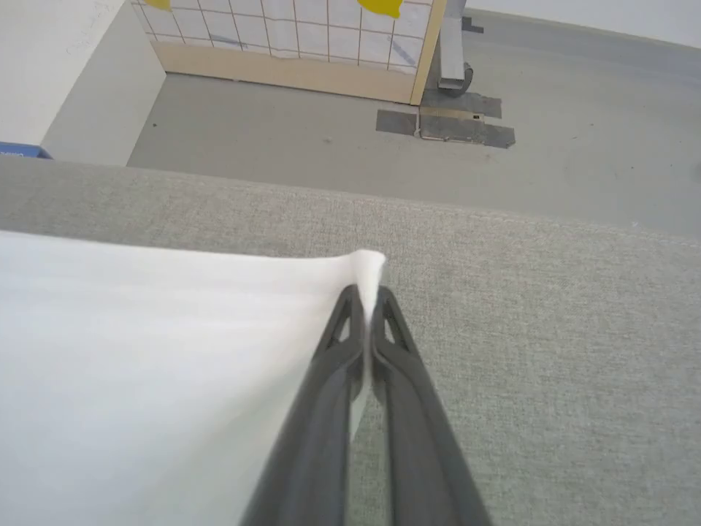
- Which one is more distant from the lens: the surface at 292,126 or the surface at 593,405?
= surface at 292,126
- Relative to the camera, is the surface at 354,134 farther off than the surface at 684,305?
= yep
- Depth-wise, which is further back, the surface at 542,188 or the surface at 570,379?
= surface at 542,188
